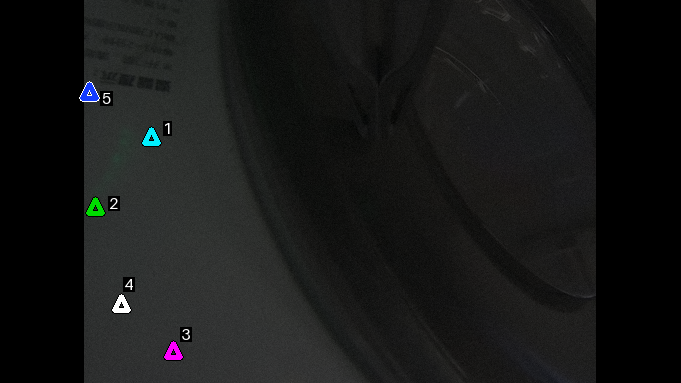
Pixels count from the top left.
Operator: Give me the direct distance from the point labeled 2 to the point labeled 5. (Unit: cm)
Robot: 3 cm
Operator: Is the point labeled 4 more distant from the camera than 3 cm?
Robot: yep
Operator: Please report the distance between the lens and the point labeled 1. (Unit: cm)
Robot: 9 cm
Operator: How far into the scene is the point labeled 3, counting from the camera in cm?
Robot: 9 cm
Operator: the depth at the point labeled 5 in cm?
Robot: 9 cm
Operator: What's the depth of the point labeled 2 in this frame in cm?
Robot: 8 cm
